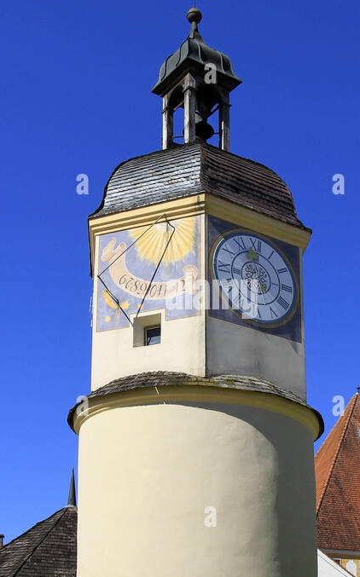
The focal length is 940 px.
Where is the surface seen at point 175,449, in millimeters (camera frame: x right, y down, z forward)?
(-81, 2810, 16250)

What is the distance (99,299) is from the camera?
19079mm

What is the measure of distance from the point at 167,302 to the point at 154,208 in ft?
6.66

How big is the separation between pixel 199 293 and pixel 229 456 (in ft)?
10.3

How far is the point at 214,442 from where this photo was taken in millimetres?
16326

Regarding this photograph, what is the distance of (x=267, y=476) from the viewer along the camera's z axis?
16.6 meters

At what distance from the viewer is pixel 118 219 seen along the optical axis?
1913 centimetres

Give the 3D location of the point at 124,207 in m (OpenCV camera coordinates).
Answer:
(-1.13, -1.64, 19.17)

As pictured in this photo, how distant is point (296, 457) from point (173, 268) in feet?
14.1

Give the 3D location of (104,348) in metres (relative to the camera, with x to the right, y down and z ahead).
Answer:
(-1.49, 1.18, 18.54)

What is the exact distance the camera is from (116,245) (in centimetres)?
1907

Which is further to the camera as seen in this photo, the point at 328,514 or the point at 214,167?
the point at 328,514

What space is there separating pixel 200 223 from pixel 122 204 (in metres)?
2.05

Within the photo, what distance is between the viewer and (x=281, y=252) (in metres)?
19.3

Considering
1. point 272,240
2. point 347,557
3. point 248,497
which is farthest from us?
point 347,557

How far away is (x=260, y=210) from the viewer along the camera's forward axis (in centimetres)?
1901

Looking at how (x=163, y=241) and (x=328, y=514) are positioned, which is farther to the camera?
(x=328, y=514)

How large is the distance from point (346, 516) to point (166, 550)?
20463 mm

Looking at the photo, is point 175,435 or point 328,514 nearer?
point 175,435

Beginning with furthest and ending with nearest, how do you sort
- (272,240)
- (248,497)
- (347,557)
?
(347,557), (272,240), (248,497)

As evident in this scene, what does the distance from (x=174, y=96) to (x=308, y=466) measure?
8998 mm

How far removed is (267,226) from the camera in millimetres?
19117

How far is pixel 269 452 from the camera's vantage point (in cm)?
1681
